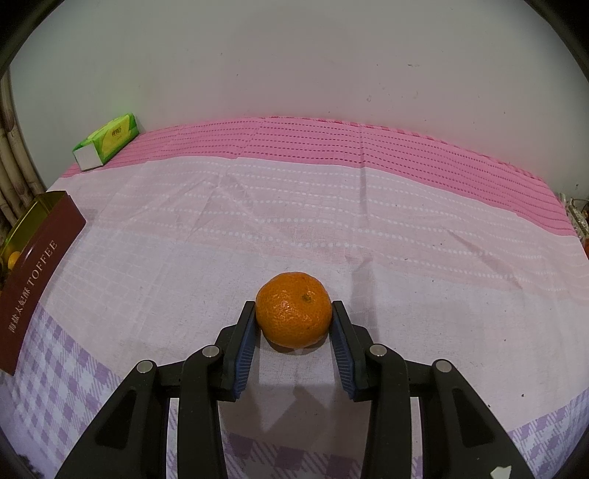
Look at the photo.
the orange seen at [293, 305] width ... 37 mm.
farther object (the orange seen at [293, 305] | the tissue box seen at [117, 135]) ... The tissue box.
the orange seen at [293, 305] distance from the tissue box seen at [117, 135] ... 494 mm.
